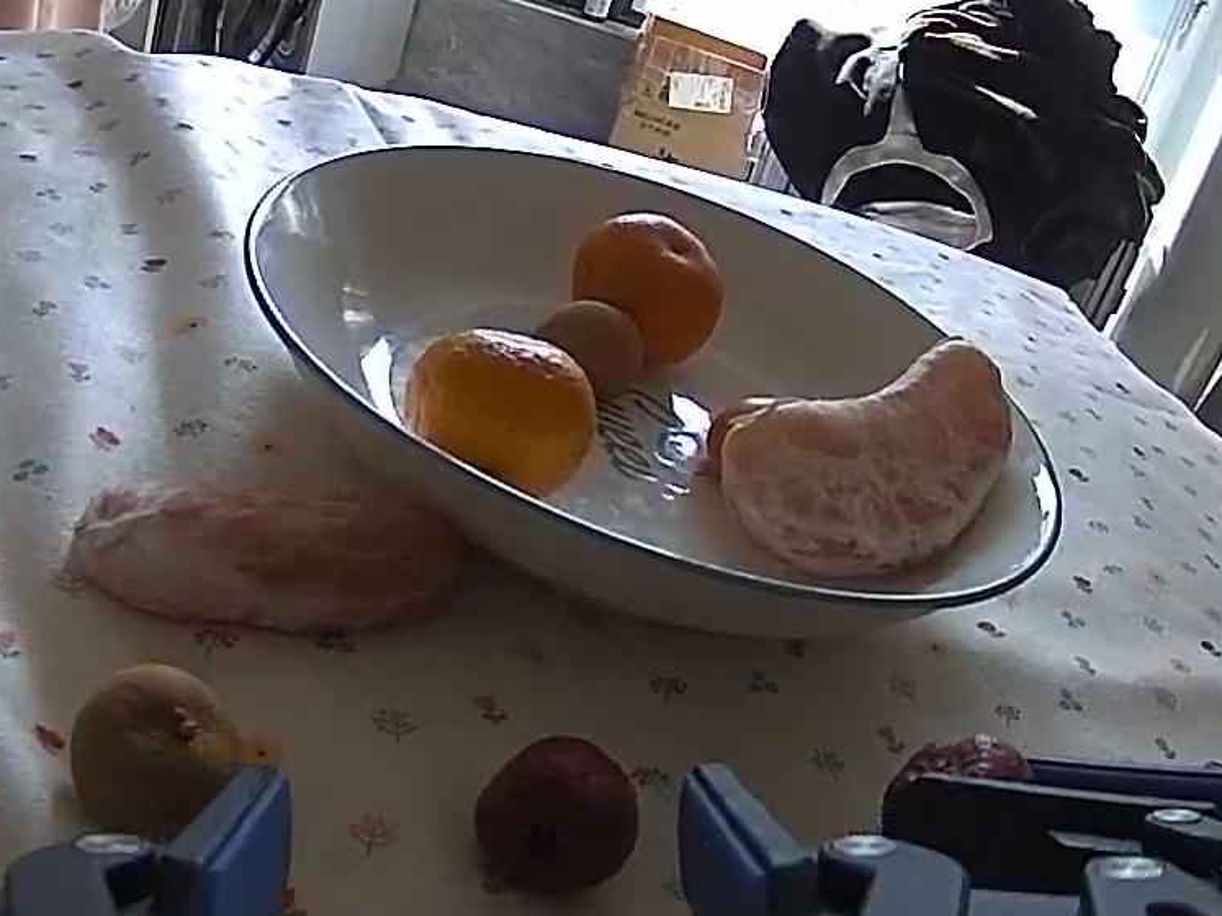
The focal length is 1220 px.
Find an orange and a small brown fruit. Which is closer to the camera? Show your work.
Orange: at (507, 404), depth ≈ 24.6 cm
Small brown fruit: at (563, 810), depth ≈ 18.3 cm
Comparison: 18.3 < 24.6
Closer: small brown fruit
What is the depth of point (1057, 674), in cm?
28.0
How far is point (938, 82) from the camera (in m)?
1.150
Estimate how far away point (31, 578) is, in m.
0.212
